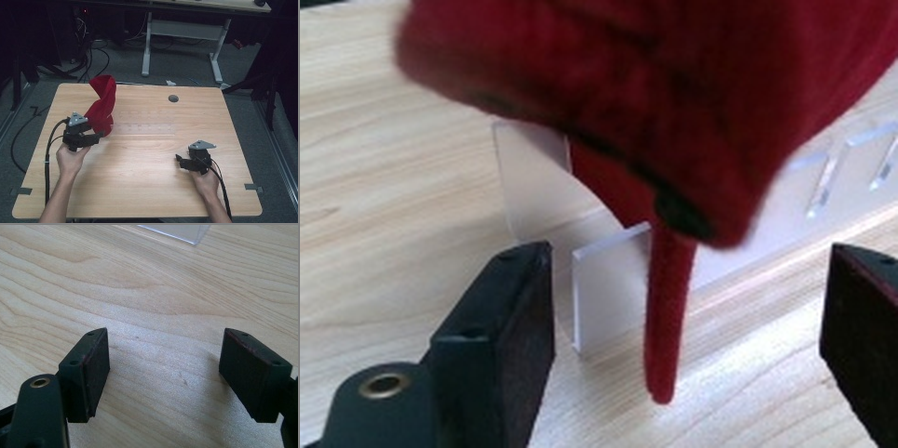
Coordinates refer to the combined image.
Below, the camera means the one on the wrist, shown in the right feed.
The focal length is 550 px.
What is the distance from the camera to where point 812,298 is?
0.269 meters

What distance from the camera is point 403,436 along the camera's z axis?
2.32 inches

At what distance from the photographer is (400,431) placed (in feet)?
0.196

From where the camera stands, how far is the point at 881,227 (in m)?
0.293

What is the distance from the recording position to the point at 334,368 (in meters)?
0.231

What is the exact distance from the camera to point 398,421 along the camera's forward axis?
0.061m

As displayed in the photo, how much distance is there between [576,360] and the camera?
0.801 feet
